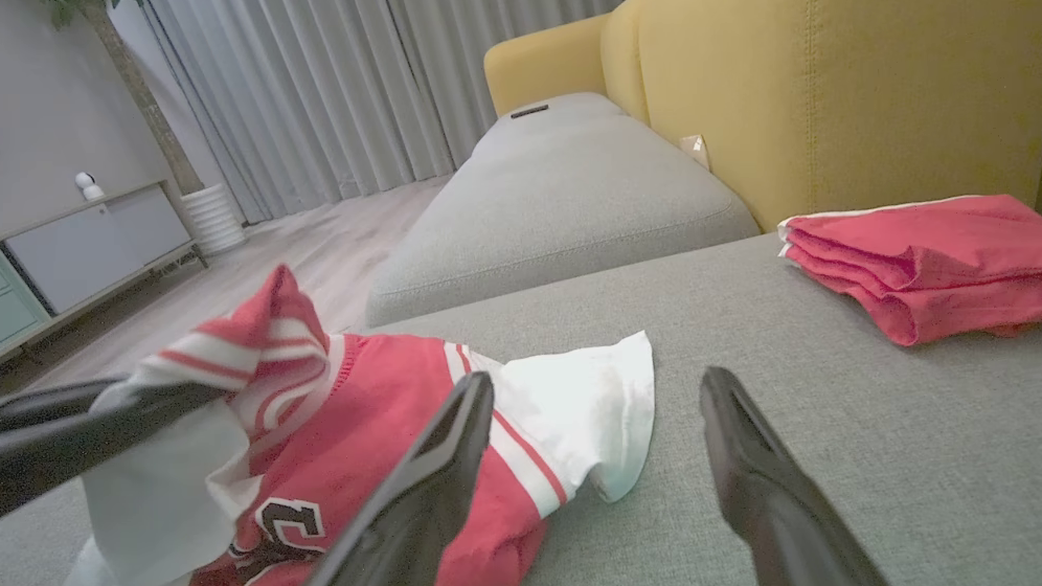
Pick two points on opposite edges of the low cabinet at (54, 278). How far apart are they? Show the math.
Real span ≈ 36.9 cm
Opposite edges: (34, 227), (70, 318)
Span in pixels = sqrt((70 - 34)^2 + (318 - 227)^2) = 98 px
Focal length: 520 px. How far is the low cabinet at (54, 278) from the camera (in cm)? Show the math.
Depth = focal length * real span / span in pixels = 520 * 36.9 / 98 = 195.8 cm
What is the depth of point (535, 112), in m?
2.041
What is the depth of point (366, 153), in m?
3.618
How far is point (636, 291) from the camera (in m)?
0.399
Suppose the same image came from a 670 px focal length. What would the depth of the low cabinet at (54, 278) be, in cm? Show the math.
Depth = focal length * real span / span in pixels = 670 * 36.9 / 98 = 252.3 cm
